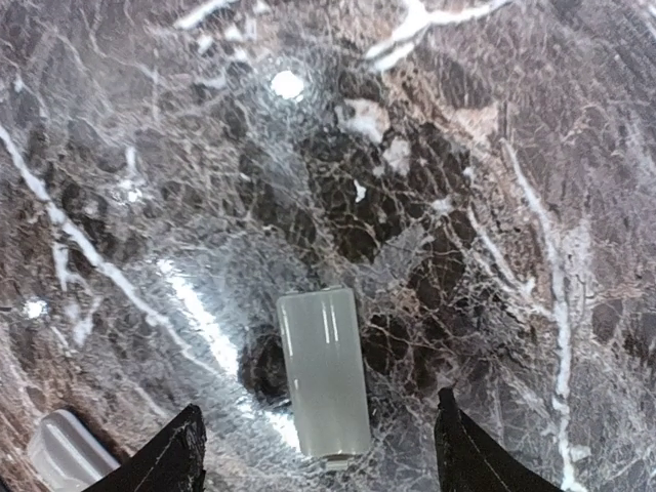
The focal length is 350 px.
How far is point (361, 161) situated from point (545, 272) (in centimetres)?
7.0

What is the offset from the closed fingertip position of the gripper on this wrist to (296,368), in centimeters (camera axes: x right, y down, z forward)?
(-0.7, -1.4, 1.0)

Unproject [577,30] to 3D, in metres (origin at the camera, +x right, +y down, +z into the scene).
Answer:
(0.096, -0.080, 0.088)

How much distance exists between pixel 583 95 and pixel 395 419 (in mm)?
131

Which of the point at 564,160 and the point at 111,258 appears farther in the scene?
the point at 111,258

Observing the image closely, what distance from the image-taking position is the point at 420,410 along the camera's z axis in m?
0.106

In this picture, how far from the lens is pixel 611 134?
3.56 inches

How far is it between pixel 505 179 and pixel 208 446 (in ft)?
0.468

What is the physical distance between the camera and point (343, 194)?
0.104 metres

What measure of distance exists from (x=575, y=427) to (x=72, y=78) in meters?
0.252

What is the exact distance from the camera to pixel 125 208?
4.45 inches

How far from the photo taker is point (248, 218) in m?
0.108

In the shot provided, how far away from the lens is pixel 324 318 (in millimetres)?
105

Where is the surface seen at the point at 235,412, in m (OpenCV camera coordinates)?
(-0.030, 0.060, 0.115)

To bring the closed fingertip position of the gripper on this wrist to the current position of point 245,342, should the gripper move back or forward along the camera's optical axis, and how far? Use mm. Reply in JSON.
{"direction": "forward", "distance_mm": 18}

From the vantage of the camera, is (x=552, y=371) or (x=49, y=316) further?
(x=49, y=316)

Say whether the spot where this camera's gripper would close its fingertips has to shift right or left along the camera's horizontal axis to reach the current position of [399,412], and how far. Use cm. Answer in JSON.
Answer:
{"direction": "right", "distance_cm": 2.7}

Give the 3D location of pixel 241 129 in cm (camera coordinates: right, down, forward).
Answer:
(-2.4, -3.7, 10.6)

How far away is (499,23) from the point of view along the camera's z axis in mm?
92

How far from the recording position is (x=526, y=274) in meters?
0.099

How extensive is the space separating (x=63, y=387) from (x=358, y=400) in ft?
0.445

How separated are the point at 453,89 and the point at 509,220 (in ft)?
0.146

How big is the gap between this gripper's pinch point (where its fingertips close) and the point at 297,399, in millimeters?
12

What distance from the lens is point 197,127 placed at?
0.107 meters

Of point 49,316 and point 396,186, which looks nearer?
point 396,186
